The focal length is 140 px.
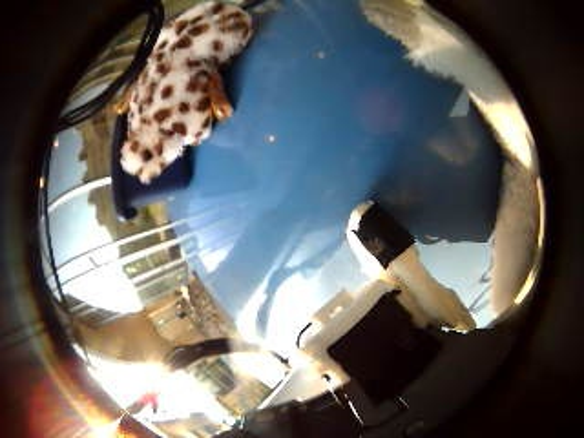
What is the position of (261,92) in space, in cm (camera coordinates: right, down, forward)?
(-1.9, -8.1, 7.1)

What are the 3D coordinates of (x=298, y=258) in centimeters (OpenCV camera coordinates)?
(0.5, 2.8, 8.9)

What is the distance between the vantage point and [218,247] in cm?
15.9

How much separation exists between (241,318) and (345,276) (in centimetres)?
21.9

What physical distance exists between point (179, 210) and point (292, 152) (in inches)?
11.31

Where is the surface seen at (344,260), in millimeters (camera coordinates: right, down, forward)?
(28, 24, 70)

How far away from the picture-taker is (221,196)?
0.124 m

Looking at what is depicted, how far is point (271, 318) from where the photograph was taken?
0.135m

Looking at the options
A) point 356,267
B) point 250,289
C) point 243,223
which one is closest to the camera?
point 356,267

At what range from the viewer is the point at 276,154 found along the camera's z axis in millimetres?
78

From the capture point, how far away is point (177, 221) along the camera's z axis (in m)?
0.274

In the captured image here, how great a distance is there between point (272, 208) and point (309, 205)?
2.7cm

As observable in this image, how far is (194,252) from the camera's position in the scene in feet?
0.799

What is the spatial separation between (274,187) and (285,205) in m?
0.013

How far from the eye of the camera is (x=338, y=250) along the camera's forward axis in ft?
0.234

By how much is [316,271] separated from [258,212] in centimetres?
5.7

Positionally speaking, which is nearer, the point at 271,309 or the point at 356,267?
the point at 356,267

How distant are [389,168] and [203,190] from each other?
175 millimetres

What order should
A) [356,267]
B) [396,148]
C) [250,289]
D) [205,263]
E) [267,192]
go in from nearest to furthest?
[396,148] < [356,267] < [267,192] < [250,289] < [205,263]

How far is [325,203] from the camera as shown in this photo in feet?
0.226

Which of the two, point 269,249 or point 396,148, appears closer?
point 396,148

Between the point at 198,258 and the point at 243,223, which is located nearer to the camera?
the point at 243,223

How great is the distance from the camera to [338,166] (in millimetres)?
61
